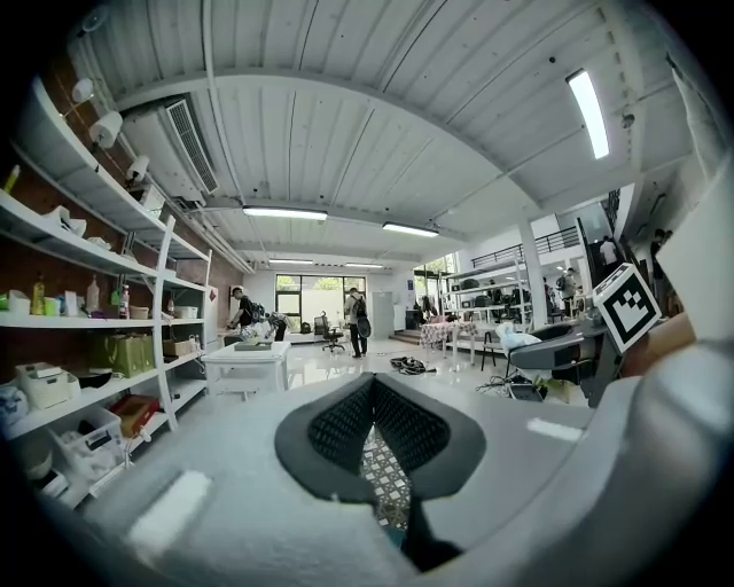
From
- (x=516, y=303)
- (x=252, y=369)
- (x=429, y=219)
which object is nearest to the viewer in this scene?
(x=252, y=369)

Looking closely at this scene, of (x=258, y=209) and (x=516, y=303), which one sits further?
(x=516, y=303)

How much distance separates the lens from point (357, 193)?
2.481m

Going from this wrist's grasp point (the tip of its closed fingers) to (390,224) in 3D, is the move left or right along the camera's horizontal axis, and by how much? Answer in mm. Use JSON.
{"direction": "right", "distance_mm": 362}

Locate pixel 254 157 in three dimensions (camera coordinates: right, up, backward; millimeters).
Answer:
(-1348, 1555, -1532)

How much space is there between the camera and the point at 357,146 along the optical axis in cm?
162.6

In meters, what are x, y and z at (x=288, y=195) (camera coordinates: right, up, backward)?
(-1.229, 1.444, -2.347)

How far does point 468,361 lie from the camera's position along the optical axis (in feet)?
9.554

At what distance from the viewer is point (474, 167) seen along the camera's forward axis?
5.968 feet

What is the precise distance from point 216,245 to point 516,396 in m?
5.193

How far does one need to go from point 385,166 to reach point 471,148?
1050 mm

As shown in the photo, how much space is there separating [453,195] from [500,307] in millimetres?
2188

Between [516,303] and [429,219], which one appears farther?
[429,219]

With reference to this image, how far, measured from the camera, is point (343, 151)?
5.552 ft

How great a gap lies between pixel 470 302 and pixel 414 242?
6.712 ft

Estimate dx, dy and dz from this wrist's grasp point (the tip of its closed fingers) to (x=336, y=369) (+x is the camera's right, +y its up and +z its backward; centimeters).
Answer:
(-60.1, -146.4, -293.7)

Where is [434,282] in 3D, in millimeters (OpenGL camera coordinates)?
(2110, 205, -5357)

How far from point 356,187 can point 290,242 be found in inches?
96.98

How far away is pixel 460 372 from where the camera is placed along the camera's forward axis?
2485 millimetres

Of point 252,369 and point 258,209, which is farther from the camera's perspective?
point 258,209

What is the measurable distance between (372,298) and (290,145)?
15.007 feet

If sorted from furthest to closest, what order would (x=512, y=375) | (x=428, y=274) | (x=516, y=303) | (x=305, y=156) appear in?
1. (x=428, y=274)
2. (x=516, y=303)
3. (x=512, y=375)
4. (x=305, y=156)

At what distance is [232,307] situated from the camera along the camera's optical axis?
3968 mm

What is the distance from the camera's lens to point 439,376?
2428mm

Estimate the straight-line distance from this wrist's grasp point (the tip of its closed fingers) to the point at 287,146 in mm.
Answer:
2325

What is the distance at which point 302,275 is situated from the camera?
4.952m

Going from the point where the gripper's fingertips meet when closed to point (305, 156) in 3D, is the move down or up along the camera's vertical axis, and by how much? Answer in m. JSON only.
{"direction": "up", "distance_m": 1.616}
